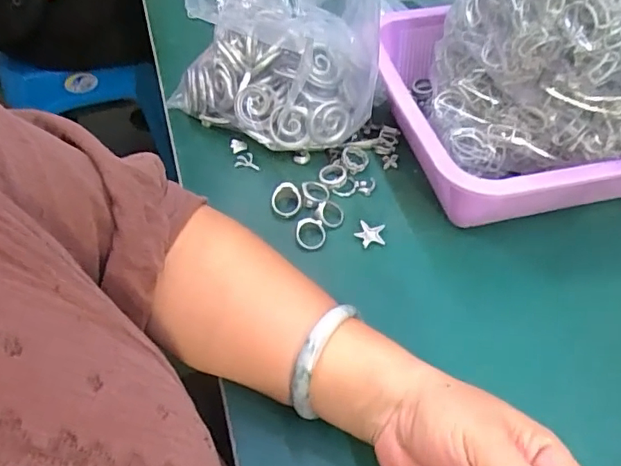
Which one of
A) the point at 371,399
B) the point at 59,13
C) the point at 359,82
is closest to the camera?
the point at 371,399

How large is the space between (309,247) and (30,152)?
0.216 metres

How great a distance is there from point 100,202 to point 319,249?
7.12 inches

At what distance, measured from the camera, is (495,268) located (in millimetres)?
397

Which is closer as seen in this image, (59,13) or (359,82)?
(359,82)

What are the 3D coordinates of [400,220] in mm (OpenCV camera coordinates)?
(73, -10, 424)

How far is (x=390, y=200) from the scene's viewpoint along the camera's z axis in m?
0.438

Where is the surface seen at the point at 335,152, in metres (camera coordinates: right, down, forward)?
(0.022, -0.071, 0.460)

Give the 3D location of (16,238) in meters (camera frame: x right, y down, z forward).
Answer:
(-0.110, 0.002, 0.197)

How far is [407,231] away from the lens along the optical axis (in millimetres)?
419

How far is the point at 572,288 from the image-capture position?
38.1 centimetres

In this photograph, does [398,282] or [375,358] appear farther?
[398,282]

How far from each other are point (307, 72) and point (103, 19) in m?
0.592

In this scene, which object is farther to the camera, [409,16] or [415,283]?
[409,16]

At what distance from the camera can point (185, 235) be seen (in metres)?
0.319

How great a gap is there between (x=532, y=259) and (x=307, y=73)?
0.232m

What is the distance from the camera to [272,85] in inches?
17.51

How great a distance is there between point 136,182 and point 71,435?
14.6 cm

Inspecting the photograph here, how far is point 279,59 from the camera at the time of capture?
0.440 m

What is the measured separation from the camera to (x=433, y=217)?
43.2 cm

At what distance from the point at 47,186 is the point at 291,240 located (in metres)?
0.206

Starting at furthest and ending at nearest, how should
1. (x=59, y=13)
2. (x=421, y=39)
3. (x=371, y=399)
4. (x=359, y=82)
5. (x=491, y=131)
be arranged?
1. (x=59, y=13)
2. (x=421, y=39)
3. (x=359, y=82)
4. (x=491, y=131)
5. (x=371, y=399)

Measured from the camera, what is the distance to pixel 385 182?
45.1 centimetres
